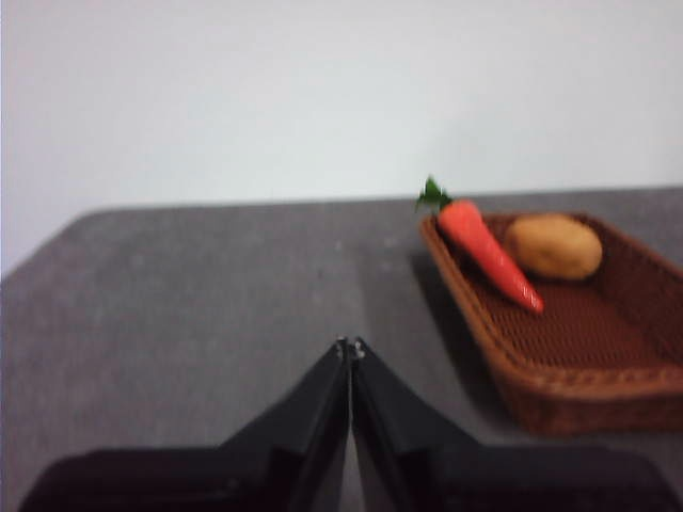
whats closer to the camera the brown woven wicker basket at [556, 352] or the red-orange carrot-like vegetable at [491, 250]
The brown woven wicker basket
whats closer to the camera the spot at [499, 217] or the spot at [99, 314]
The spot at [99, 314]
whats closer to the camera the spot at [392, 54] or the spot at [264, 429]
The spot at [264, 429]
